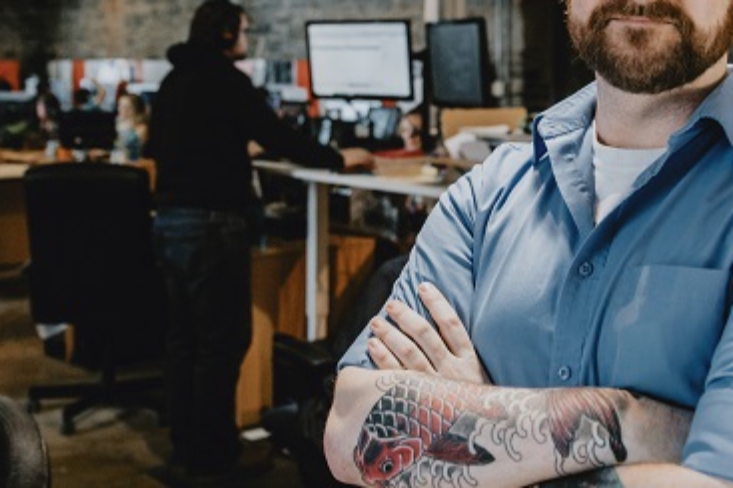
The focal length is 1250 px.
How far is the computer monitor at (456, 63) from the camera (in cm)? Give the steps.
Endpoints: (463, 18), (463, 108)
Actual size ≈ 32.1 cm
Apparent size = 108 − 18 = 90 px
Distance from the camera = focal length × actual size ÷ apparent size = 1250 × 32.1 ÷ 90 = 445.8 cm
